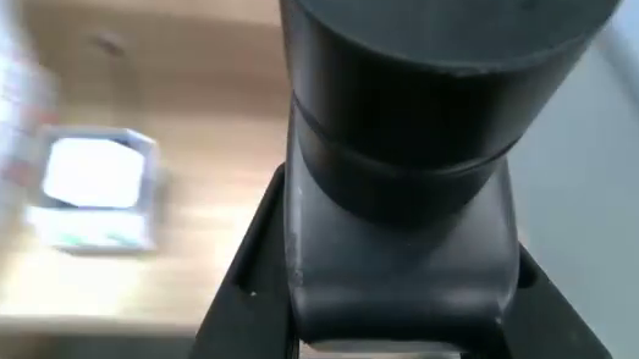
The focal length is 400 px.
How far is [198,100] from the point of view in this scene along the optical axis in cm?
50.6

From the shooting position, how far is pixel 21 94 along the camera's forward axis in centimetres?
45.2

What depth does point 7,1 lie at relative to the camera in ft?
1.582

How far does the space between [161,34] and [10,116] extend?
203mm

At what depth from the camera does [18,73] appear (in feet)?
1.498

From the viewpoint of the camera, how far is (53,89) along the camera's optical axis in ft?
1.568

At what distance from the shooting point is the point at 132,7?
55.5 centimetres

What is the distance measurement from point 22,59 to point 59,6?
4.58 inches

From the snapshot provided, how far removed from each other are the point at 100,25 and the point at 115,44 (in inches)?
1.59

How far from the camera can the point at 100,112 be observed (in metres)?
0.472

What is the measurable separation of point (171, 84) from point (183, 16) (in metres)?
0.119

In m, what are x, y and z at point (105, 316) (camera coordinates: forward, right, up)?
(0.378, -0.201, -0.130)

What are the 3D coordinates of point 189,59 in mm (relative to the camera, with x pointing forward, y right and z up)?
(529, -169, 157)

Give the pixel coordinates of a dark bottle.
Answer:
[431,106]

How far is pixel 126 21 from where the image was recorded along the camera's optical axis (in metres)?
0.543
